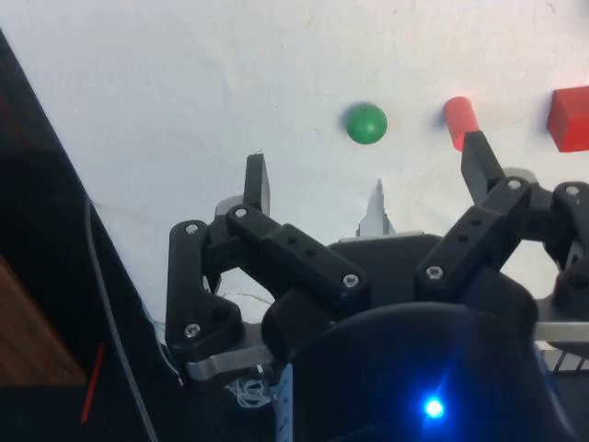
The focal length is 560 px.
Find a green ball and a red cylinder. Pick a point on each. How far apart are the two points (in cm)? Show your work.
Green ball: at (366, 120), depth ≈ 58.8 cm
Red cylinder: at (461, 120), depth ≈ 58.2 cm
Difference in the image plane ≈ 9.7 cm
Depth difference = 58.8 - 58.2 = 0.6 cm
Total distance = sqrt(difference in the image plane^2 + depth difference^2) = sqrt(9.7^2 + 0.6^2) = 9.7 cm
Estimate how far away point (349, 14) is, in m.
0.54
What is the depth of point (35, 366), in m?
1.19
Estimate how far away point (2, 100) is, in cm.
139.5
